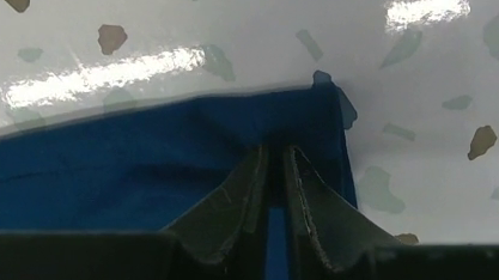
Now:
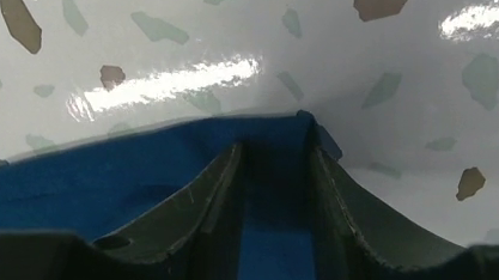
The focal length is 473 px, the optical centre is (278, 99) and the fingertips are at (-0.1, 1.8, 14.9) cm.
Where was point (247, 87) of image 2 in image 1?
[263, 47]
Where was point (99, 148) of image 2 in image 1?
[97, 124]
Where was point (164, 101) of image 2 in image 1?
[170, 65]
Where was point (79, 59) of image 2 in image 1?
[74, 18]
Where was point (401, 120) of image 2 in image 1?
[419, 79]
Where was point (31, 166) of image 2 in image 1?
[14, 144]
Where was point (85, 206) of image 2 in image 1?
[73, 185]
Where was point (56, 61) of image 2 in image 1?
[47, 20]
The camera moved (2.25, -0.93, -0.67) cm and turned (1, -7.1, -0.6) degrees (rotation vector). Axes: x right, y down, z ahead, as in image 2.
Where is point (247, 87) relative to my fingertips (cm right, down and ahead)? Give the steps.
Match in image 1: (263, 47)
Lens distortion: small
Without the rotation = (263, 47) rotated by (-1, 7.1, 0.6) degrees = (322, 55)
Parallax in x = 322 − 247 = 75 px
Pixels from centre = 322 − 278 = 44 px
Depth = (focal length × move right − pixels from centre × move ahead) / parallax = (473 × 2.25 − 44 × (-0.67)) / 75 = (1064.25 − (-29.48)) / 75 = 1093.73 / 75 = 14.6 cm
Right of the camera = (x − centre x) × depth / focal length = (247 − 278) × 14.6 / 473 = -1.0 cm
Down from the camera = (y − centre y) × depth / focal length = (87 − 99) × 14.6 / 473 = -0.4 cm
Offset = (right, down, depth) − fingertips = (-1.0, -0.4, 14.6) − (-0.1, 1.8, 14.9) = (-0.9, -2.2, -0.3) cm
Is that point where the fingertips would close? maybe
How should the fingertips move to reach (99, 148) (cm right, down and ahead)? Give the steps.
Match in image 1: (97, 124)
Lens distortion: small
Without the rotation = (97, 124) rotated by (-1, 7.1, 0.6) degrees = (161, 130)
Parallax in x = 161 − 99 = 62 px
Pixels from centre = 161 − 278 = -117 px
Depth = (focal length × move right − pixels from centre × move ahead) / parallax = (473 × 2.25 − (-117) × (-0.67)) / 62 = (1064.25 − 78.39) / 62 = 985.86 / 62 = 15.9 cm
Right of the camera = (x − centre x) × depth / focal length = (99 − 278) × 15.9 / 473 = -6.0 cm
Down from the camera = (y − centre y) × depth / focal length = (148 − 99) × 15.9 / 473 = 1.6 cm
Offset = (right, down, depth) − fingertips = (-6.0, 1.6, 15.9) − (-0.1, 1.8, 14.9) = (-5.9, -0.2, 1.0) cm
Is that point where the fingertips would close? no
